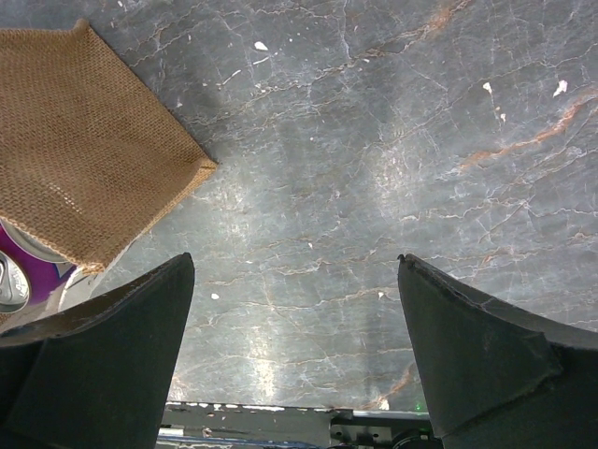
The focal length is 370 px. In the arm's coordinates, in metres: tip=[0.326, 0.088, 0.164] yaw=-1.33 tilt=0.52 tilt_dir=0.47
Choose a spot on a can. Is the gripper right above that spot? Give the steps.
Can: at (47, 271)
Spot straight below the gripper: (321, 175)
Gap right in the picture ≈ -0.165 m
Gap up in the picture ≈ -0.041 m
Picture right, in the arm's axes = (cos(yaw), sin(yaw)) = (cos(-1.33), sin(-1.33)) = (0.238, -0.971)
Picture up, in the arm's axes = (-sin(yaw), cos(yaw)) = (0.971, 0.238)
Move = gap right · picture right + gap up · picture up = -0.165 · (0.238, -0.971) + (-0.041) · (0.971, 0.238) = (-0.079, 0.150) m
Target = tip + move = (0.326, 0.088) + (-0.079, 0.150) = (0.247, 0.238) m
Distance to move = √((-0.079)² + 0.150²) = 0.170 m
Lined up (within 0.02 m)? 0.170 ≥ 0.02, so no
